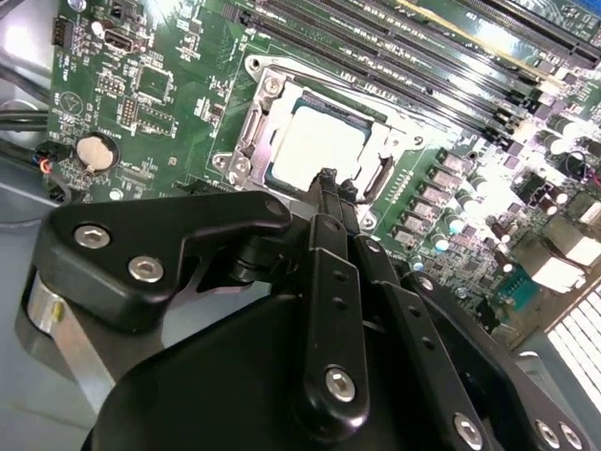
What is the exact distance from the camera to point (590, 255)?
202 mm

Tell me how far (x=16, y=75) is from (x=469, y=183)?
0.264m

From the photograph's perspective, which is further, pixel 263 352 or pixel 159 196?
pixel 159 196

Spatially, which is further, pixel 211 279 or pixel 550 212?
pixel 550 212

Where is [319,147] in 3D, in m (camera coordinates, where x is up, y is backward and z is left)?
(0.041, -0.199, -0.010)

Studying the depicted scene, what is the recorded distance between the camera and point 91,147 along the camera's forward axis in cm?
20.8

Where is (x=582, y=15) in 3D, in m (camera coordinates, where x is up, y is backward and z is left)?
(0.095, -0.171, -0.128)

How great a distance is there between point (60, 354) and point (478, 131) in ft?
0.659

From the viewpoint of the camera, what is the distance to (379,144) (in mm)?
199

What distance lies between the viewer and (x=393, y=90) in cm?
19.0

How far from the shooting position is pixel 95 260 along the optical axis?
67 mm

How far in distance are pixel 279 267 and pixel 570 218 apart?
192 mm

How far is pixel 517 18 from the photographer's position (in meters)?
0.170

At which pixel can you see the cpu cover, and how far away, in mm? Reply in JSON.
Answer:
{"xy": [268, 87], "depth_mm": 188}

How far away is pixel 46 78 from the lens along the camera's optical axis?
0.212 m

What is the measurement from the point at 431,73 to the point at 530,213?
106 millimetres

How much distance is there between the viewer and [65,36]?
18.2 centimetres

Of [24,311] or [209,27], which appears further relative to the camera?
[209,27]
